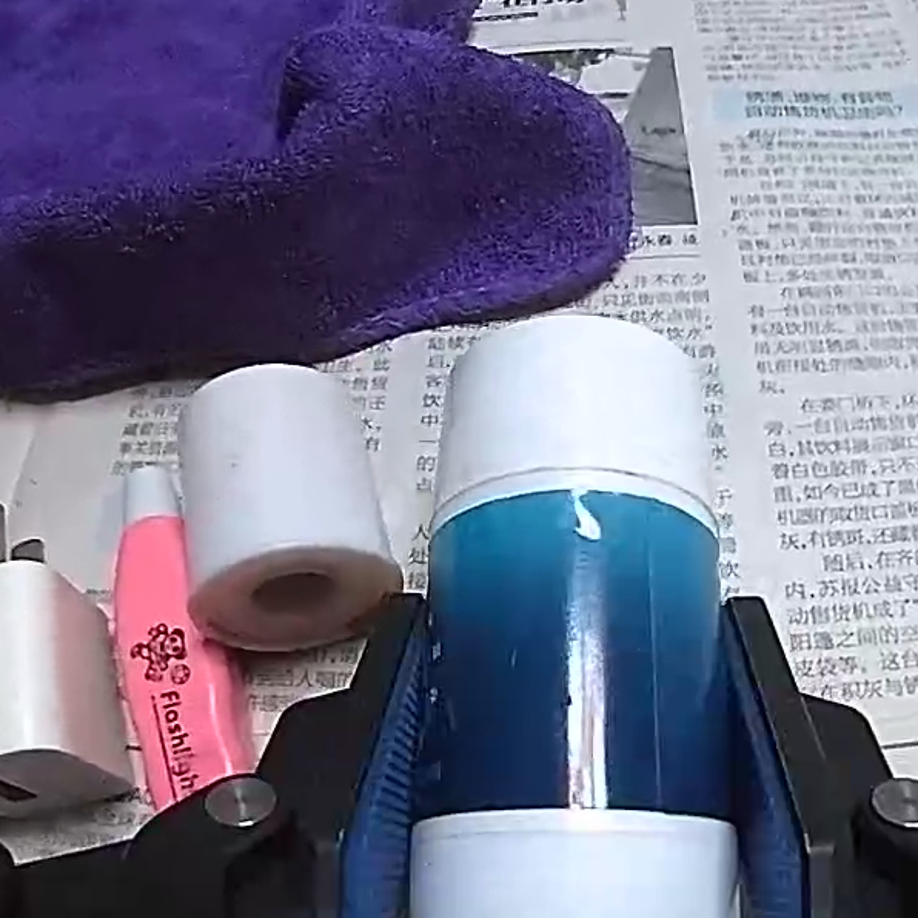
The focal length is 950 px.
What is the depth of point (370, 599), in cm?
12.6
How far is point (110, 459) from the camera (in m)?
0.154
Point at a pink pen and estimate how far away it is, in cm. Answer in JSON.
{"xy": [182, 683], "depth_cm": 11.8}
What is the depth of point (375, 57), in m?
0.146
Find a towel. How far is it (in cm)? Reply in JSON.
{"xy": [139, 99], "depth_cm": 20.9}
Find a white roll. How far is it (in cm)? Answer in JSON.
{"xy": [293, 566], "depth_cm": 11.6}
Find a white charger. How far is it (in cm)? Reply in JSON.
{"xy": [19, 726], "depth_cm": 10.1}
